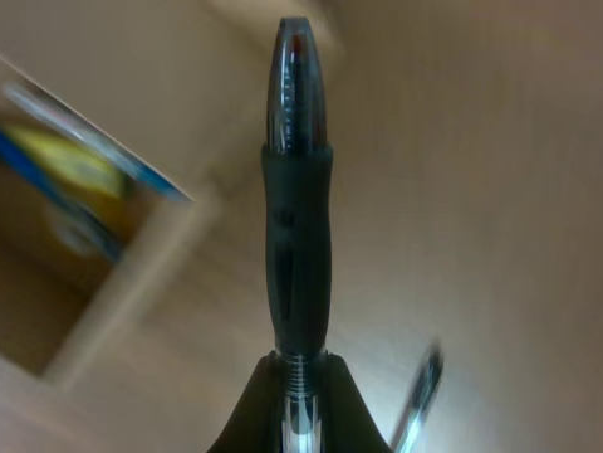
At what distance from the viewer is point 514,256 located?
0.325 metres

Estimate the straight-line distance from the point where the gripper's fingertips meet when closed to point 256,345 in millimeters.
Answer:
248

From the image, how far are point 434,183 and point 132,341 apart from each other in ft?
0.895

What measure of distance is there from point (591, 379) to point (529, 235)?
0.447 ft

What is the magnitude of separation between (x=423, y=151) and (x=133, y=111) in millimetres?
224

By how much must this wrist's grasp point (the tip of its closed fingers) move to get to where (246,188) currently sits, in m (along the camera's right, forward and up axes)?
(-0.043, 0.221, 0.064)

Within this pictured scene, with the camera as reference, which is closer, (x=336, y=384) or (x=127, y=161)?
(x=336, y=384)

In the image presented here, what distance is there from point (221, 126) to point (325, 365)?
25.7 centimetres

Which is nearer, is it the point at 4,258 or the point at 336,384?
the point at 336,384

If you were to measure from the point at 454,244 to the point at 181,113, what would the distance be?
0.235 m

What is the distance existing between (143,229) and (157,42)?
142 mm

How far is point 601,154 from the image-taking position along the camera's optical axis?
0.315m

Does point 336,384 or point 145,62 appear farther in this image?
point 145,62

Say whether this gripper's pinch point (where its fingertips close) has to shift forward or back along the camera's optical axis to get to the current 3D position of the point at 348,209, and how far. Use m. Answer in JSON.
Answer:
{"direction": "forward", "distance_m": 0.224}

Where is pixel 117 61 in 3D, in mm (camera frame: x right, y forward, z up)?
(-138, 304, 124)

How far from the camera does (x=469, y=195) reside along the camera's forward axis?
0.318 meters

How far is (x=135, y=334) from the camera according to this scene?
331 mm

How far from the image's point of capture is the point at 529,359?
335mm

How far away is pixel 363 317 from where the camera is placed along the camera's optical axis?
0.330m

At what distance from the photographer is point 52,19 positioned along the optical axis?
300mm

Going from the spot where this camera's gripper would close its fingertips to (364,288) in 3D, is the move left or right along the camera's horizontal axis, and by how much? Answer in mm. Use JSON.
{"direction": "right", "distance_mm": 50}

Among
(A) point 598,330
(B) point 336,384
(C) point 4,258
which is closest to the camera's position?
(B) point 336,384

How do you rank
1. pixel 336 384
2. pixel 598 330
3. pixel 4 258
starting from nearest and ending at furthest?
pixel 336 384, pixel 4 258, pixel 598 330

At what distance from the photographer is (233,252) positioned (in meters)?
0.322

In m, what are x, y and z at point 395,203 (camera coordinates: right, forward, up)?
(0.073, 0.319, 0.018)

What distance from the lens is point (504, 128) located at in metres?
0.312

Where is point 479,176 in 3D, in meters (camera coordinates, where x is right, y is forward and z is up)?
(0.139, 0.317, 0.039)
